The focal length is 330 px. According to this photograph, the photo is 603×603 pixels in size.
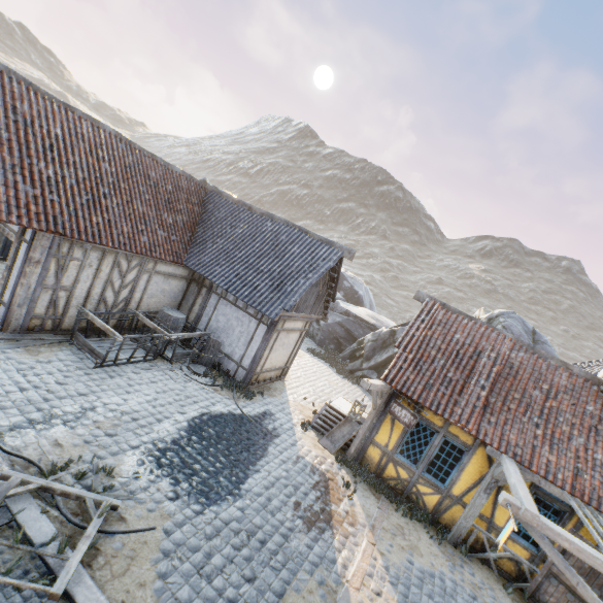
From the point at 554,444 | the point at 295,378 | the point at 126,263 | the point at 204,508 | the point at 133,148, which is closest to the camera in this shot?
the point at 204,508

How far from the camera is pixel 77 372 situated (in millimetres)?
8473

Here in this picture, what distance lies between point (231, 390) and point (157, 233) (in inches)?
231

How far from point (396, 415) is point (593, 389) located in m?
5.82

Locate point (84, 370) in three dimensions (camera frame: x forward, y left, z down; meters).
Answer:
(8.66, 5.64, 1.81)

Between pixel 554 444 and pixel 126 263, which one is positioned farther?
pixel 126 263

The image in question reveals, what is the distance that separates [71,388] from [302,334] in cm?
813

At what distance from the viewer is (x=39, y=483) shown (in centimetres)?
518

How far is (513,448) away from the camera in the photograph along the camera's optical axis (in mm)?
8251

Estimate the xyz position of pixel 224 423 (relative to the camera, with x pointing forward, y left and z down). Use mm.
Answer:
(9242, 2165, 3440)

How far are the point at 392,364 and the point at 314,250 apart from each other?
197 inches

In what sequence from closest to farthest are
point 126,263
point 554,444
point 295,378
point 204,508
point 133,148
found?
point 204,508, point 554,444, point 126,263, point 133,148, point 295,378

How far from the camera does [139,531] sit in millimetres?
5304

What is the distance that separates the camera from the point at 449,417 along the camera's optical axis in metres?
8.84

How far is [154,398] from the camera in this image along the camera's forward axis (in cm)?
887

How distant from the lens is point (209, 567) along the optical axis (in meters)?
5.28

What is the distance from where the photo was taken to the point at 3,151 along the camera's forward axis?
7853 millimetres

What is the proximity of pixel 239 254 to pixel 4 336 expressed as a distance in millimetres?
7011

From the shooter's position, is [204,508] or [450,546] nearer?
[204,508]

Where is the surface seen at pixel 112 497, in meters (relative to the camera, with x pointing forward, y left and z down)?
(5.67, 3.25, 3.39)

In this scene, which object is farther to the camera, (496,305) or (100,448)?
(496,305)

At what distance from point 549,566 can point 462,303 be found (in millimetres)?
68733

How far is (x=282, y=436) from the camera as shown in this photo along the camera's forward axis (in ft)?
32.6
